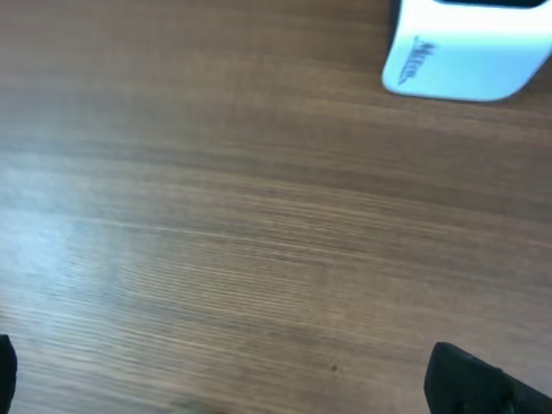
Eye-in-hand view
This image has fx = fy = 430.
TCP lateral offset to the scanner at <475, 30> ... right 5.8 inches
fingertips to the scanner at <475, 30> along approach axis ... 7.8 inches
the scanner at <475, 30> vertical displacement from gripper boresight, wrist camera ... up 2.4 inches
